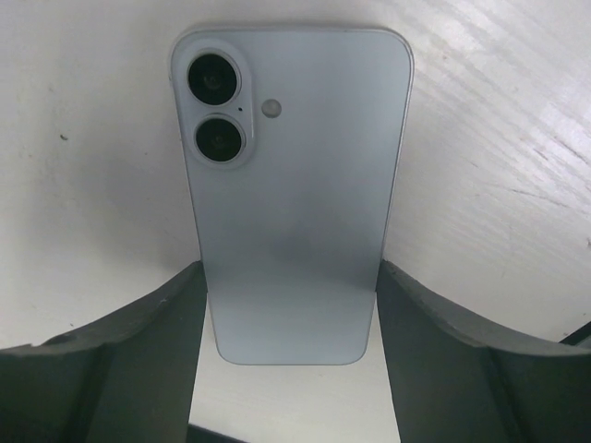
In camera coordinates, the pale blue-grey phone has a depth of 0.109 meters.
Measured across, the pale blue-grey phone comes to 0.069 meters.
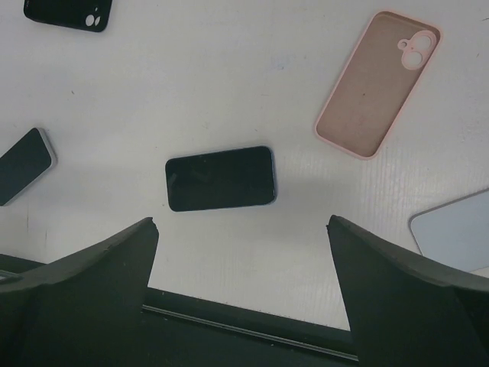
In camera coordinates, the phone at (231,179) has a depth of 0.369 meters.
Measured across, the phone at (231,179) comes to 0.070 meters.
